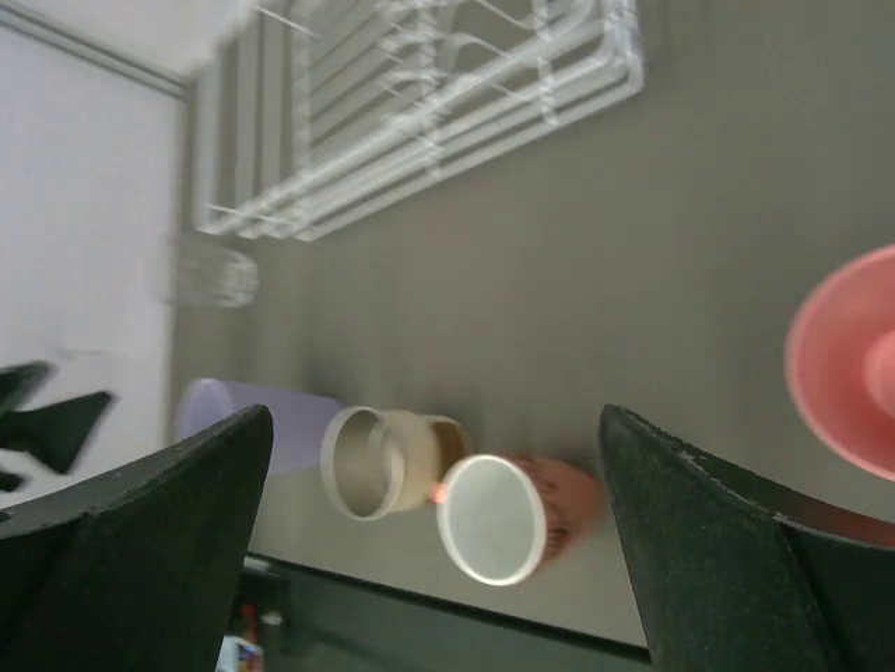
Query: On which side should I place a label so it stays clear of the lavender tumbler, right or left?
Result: Right.
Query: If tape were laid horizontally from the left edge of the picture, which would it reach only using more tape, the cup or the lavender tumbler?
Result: The cup.
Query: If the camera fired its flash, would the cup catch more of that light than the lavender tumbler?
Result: Yes.
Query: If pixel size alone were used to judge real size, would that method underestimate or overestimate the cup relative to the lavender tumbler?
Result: Overestimate.
